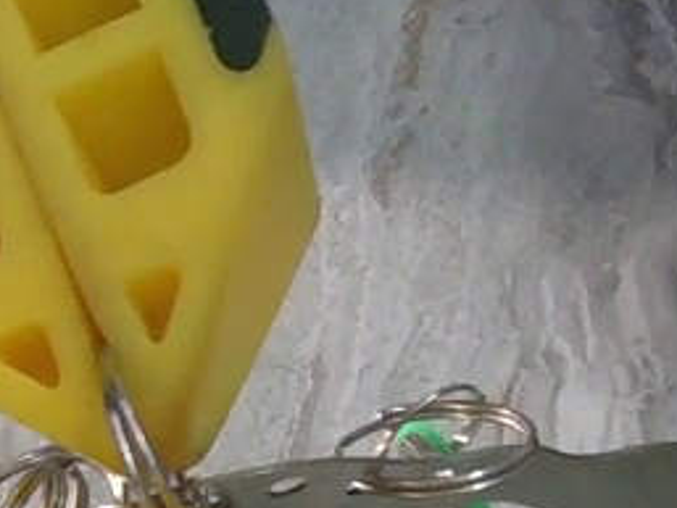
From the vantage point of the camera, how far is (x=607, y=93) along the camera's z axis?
14.37 inches

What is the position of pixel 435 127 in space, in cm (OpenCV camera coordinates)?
(3.3, -4.4, 36.5)

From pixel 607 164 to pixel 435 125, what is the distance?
6.0 cm

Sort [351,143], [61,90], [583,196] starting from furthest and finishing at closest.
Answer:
1. [351,143]
2. [583,196]
3. [61,90]

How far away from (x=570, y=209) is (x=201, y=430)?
0.262 metres

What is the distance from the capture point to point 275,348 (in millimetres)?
321

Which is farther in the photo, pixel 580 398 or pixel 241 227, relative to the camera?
pixel 580 398

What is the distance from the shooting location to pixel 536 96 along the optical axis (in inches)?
14.50

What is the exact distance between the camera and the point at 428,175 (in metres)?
0.354

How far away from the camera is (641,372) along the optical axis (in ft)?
0.993

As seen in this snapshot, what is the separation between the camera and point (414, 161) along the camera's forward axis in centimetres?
35.8

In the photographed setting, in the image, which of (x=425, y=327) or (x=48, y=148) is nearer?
(x=48, y=148)

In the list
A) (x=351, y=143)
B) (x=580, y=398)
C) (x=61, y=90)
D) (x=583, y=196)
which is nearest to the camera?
(x=61, y=90)

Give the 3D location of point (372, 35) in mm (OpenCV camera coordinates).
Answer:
(12, -83, 396)

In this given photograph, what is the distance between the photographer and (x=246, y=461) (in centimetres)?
30.0

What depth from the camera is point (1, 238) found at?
0.290ft

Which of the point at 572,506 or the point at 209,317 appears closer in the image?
the point at 209,317

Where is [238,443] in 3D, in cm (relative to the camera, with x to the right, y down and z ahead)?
(-3.0, 5.6, 30.4)

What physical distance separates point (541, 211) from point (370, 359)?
0.076 m

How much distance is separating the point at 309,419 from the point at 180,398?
8.59 inches

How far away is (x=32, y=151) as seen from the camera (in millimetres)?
88

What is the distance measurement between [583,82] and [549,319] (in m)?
0.098
